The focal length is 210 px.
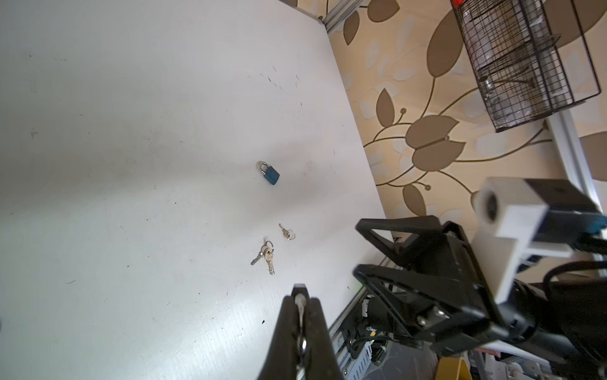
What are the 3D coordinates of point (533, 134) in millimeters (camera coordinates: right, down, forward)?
(528, -118, 484)

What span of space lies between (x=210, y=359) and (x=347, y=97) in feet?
2.242

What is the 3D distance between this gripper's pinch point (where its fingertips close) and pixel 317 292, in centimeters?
34.7

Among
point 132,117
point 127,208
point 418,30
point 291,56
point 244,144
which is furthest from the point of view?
point 418,30

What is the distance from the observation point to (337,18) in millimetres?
695

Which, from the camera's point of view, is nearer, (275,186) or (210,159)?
(210,159)

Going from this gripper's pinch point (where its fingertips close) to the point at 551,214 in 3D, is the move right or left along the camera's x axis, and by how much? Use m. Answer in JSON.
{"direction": "right", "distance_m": 0.148}

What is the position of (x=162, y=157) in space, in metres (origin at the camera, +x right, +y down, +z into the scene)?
(-0.186, -0.040, 0.279)

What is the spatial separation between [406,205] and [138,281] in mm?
705

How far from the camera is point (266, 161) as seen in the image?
0.398 m

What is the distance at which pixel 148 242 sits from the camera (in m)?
0.250

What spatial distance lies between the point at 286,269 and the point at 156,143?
267 mm

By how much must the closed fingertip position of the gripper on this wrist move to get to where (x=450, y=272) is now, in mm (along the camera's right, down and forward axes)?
(130, 17, 91)

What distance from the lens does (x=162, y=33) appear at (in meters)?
0.317

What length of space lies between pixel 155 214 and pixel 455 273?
0.324 metres

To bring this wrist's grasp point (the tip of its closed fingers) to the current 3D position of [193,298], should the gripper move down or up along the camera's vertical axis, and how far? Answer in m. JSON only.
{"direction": "down", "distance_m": 0.078}

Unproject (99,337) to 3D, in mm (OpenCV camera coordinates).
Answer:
(-200, 135, 206)

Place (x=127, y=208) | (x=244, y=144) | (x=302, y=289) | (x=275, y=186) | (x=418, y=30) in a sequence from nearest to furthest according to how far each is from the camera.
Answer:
1. (x=302, y=289)
2. (x=127, y=208)
3. (x=244, y=144)
4. (x=275, y=186)
5. (x=418, y=30)

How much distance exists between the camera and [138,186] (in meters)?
0.255

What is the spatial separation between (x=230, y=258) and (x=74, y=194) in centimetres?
18.2

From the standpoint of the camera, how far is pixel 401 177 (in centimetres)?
69.4

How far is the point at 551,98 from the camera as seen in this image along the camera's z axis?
1.414ft

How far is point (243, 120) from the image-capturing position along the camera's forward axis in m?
0.382

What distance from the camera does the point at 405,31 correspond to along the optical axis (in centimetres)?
60.4

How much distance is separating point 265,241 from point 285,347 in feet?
0.980

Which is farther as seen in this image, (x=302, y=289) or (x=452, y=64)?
(x=452, y=64)

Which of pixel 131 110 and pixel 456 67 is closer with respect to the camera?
pixel 131 110
